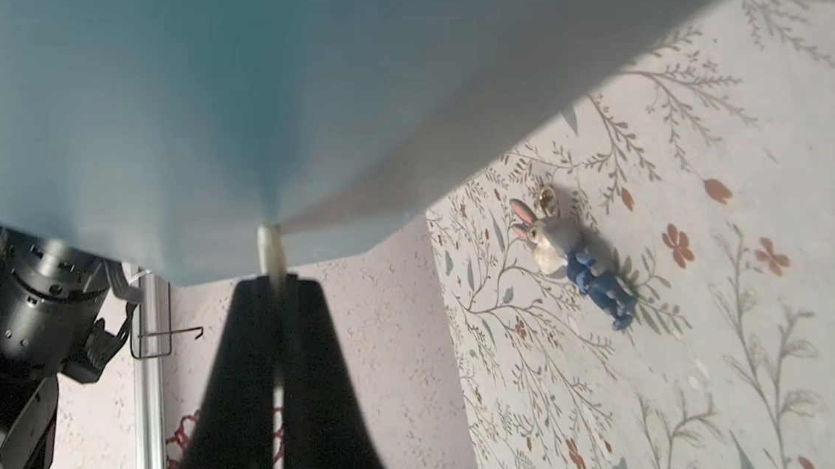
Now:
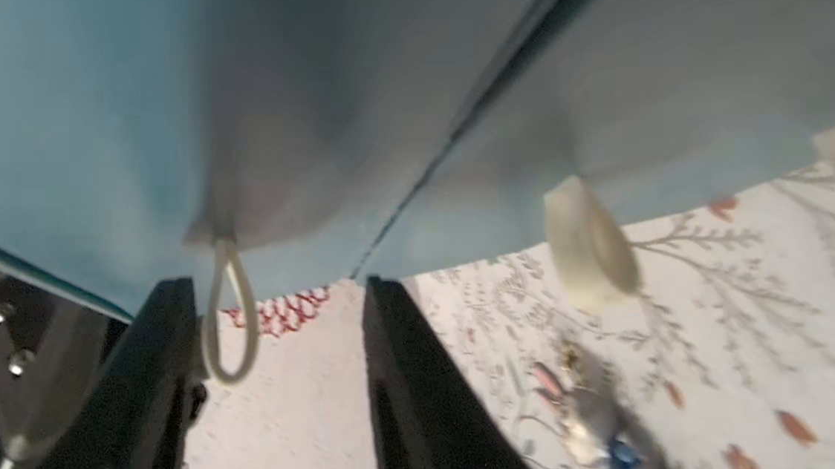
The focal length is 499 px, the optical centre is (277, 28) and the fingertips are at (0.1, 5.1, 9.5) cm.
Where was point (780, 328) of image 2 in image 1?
[711, 106]
